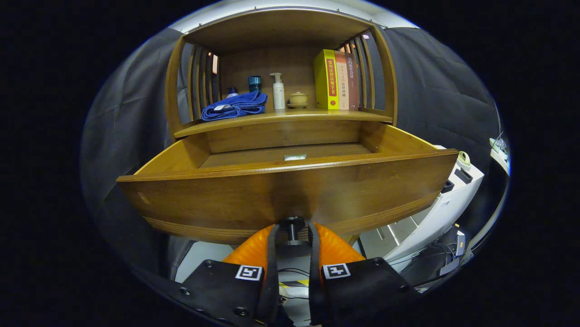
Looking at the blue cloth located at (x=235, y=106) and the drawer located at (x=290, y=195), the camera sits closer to the drawer.
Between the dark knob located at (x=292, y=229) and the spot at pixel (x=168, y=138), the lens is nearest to the dark knob located at (x=292, y=229).
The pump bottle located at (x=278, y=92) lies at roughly 517 mm from the camera.
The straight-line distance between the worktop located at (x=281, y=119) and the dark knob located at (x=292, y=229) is 238 mm.
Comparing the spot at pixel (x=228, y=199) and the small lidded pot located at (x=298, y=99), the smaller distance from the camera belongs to the spot at pixel (x=228, y=199).
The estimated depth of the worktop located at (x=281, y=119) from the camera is 283 mm.
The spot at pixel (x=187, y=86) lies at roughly 282 mm from the camera.
